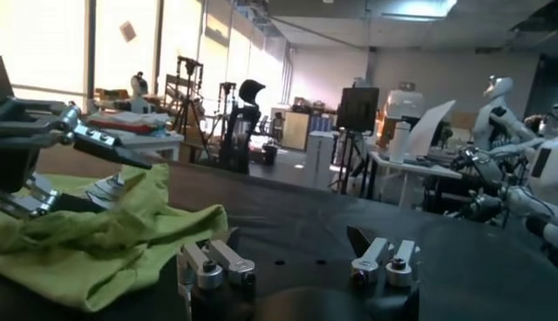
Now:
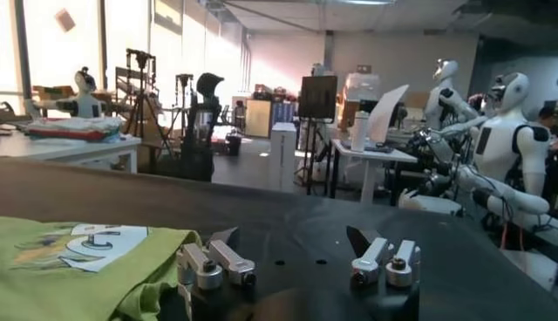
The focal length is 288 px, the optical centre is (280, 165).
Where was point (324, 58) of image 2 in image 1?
[366, 73]
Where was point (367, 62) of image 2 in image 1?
[411, 79]
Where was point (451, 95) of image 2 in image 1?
[503, 114]
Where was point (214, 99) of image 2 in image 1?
[254, 105]
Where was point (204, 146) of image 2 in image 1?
[241, 150]
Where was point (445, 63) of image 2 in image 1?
[498, 80]
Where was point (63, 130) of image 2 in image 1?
[117, 122]
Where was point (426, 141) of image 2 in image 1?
[473, 161]
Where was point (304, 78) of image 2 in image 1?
[345, 90]
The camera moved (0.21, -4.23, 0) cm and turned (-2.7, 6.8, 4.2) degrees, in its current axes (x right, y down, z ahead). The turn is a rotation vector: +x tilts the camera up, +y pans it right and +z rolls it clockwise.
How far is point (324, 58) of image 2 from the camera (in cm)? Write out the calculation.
Same point in image 1: (366, 73)
Lens distortion: small
With the camera's turn undone = (366, 73) rotated by (2.7, -6.8, -4.2) degrees = (324, 56)
Disparity in y = 56 - 58 = -2 px, too small to triangulate
Depth by eye ~ 698.4 cm
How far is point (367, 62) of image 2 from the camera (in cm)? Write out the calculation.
Same point in image 1: (411, 79)
Lens distortion: small
With the camera's turn undone = (411, 79) rotated by (2.7, -6.8, -4.2) degrees = (367, 60)
Disparity in y = 60 - 62 = -2 px, too small to triangulate
Depth by eye ~ 702.7 cm
